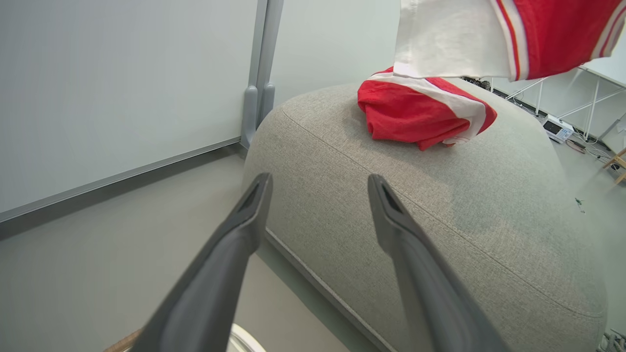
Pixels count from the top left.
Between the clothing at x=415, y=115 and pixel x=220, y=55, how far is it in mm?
442mm.
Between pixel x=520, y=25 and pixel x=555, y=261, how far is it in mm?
260mm.
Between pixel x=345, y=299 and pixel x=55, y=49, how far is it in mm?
570mm.
